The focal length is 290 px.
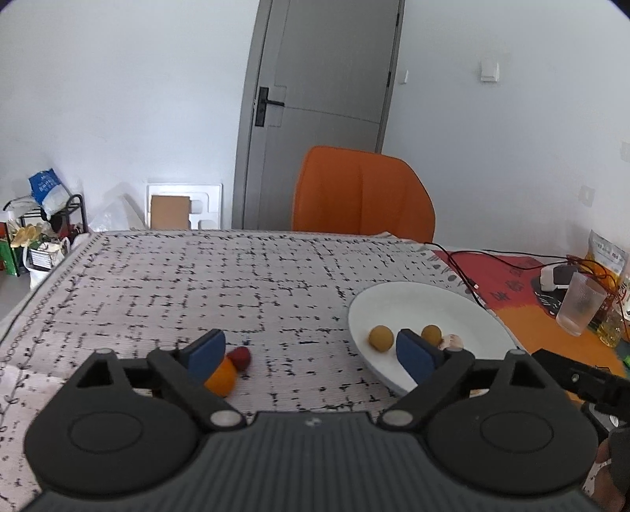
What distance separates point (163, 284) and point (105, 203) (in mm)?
1594

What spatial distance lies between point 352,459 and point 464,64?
1443mm

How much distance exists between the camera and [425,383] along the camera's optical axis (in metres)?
0.07

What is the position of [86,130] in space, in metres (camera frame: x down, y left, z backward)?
(-0.779, 1.337, -1.203)

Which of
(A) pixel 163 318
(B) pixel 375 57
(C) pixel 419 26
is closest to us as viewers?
(A) pixel 163 318

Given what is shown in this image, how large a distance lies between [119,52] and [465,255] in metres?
1.90

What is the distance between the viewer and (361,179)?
84.7cm

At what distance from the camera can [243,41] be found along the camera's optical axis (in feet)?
4.06

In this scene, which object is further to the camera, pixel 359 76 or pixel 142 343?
pixel 359 76

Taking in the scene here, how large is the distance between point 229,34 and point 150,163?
0.86m

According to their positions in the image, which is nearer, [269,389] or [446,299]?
[269,389]

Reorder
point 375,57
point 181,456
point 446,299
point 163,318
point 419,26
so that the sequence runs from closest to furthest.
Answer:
1. point 181,456
2. point 163,318
3. point 446,299
4. point 419,26
5. point 375,57

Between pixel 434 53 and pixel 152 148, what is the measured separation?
1618 mm

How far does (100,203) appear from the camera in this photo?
1.44 metres

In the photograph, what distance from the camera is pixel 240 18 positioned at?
1160 mm

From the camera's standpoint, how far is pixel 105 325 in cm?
25.3

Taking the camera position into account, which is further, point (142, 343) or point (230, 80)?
point (230, 80)

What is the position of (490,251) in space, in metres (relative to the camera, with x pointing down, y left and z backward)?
(-0.032, -0.473, -0.682)

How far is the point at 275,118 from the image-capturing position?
1500 mm

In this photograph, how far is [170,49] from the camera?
114.7cm

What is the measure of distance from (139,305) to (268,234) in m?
0.29

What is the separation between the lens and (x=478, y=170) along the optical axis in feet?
3.22

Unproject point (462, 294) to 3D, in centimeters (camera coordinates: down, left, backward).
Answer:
(5.0, -24.2, -43.1)
